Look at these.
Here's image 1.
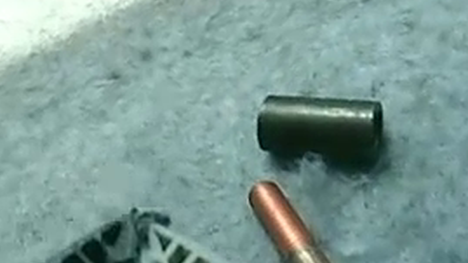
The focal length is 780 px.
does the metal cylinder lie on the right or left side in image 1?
Right.
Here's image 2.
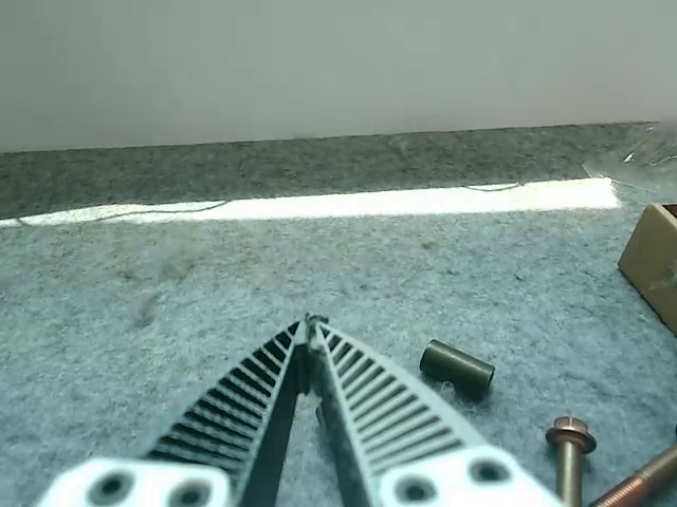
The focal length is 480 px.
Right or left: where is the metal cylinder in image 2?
Right.
